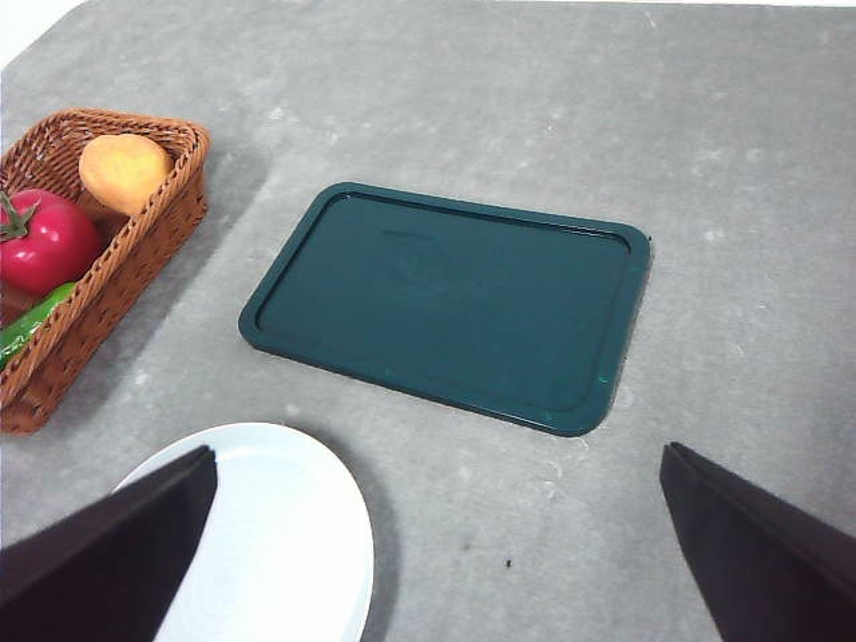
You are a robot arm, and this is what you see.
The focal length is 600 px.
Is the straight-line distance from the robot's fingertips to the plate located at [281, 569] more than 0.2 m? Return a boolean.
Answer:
true
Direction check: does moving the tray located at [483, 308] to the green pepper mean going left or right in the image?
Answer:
left
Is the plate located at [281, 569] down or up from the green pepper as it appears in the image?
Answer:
down
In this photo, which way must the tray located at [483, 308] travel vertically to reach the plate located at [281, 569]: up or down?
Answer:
down
